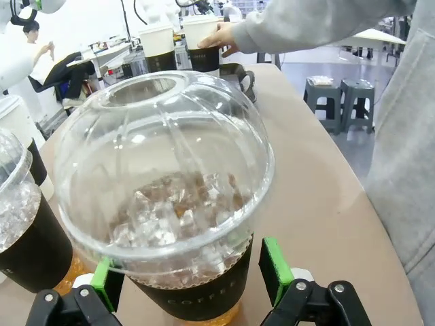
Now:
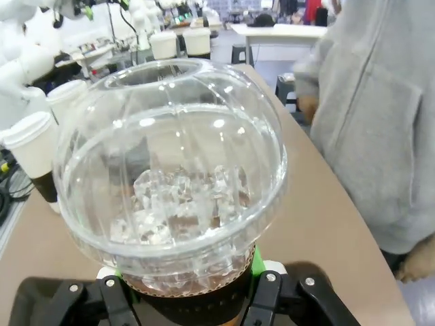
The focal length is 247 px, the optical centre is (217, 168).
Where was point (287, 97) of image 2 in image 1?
[317, 102]
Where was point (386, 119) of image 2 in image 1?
out of view
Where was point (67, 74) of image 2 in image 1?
[82, 74]
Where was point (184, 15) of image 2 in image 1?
[204, 12]
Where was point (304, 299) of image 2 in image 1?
on the gripper
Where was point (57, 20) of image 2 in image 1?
[16, 14]
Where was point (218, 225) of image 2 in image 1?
moved
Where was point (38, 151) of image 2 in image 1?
out of view
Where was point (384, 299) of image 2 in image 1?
out of view
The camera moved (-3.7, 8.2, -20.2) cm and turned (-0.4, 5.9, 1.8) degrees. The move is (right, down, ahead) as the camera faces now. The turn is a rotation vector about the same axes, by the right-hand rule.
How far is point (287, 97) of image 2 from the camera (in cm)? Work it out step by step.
In image 1: (317, 102)
Lens distortion: too large to triangulate
Estimated depth ≈ 232.0 cm
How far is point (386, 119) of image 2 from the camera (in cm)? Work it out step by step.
In image 1: out of view, so can't triangulate
Estimated depth ≈ 27.8 cm
